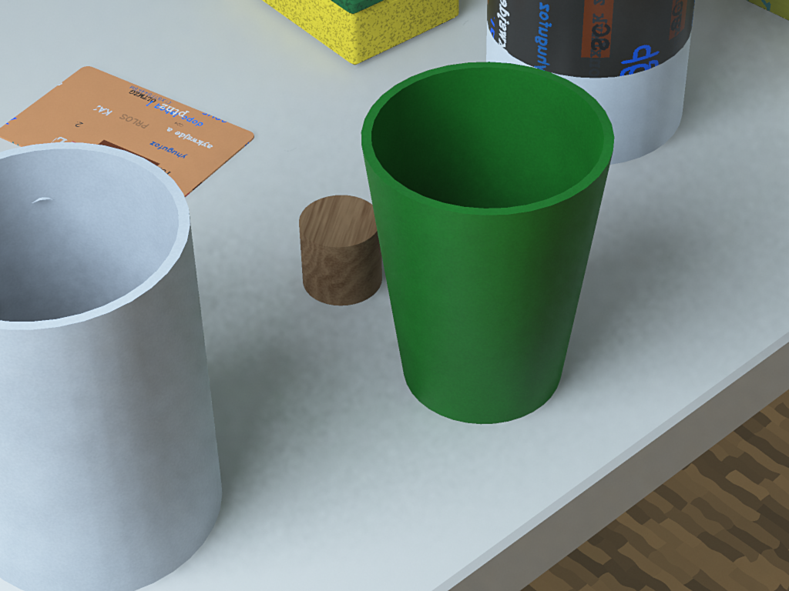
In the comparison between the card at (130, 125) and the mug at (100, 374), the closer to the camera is the mug.
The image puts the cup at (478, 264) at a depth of 0.528 meters.
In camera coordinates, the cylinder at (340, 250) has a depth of 0.611 meters.
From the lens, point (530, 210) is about 0.513 meters away.
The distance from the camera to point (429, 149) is 0.576 meters.
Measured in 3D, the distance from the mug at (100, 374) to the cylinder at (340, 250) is 0.149 meters.
